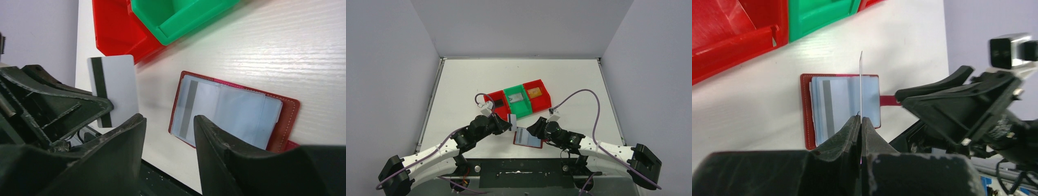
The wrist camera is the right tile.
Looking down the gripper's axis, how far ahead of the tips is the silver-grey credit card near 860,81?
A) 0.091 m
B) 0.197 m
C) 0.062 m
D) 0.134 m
D
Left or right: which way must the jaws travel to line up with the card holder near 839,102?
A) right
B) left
B
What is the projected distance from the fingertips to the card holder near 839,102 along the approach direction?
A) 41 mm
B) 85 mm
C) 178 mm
B
